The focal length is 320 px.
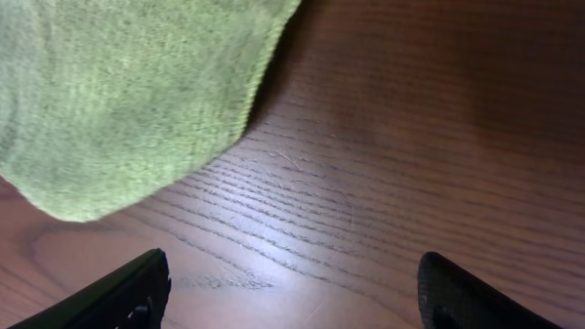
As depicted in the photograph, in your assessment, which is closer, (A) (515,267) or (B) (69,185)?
(A) (515,267)

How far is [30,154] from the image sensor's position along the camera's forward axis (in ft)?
0.68

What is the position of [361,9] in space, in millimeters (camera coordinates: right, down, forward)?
(30, -68, 137)

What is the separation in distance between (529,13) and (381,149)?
7.8 cm

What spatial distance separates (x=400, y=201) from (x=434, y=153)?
27mm

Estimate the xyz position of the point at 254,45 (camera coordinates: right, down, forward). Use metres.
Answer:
(-0.018, -0.057, 0.150)

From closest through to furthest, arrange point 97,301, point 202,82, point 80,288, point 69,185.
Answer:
point 97,301, point 202,82, point 69,185, point 80,288

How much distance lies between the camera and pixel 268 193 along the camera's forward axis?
171mm

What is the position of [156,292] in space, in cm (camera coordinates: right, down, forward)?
(-4.2, 4.0, 9.8)

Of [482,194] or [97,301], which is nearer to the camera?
[97,301]

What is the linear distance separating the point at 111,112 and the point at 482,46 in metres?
0.19

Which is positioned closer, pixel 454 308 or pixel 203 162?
pixel 454 308

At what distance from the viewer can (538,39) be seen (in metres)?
0.12

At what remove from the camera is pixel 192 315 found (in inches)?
8.16

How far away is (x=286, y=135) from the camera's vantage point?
0.525 ft

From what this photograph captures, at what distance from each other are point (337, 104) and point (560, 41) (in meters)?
0.09

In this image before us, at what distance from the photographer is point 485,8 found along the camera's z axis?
0.12 meters

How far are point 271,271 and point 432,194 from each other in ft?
0.32

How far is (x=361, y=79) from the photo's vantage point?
144mm

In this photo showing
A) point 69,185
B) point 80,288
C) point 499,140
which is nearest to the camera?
point 499,140

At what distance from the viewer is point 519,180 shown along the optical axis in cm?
13.7

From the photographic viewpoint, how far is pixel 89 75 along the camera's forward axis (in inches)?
7.07

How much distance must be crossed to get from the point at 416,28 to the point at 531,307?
0.14 meters
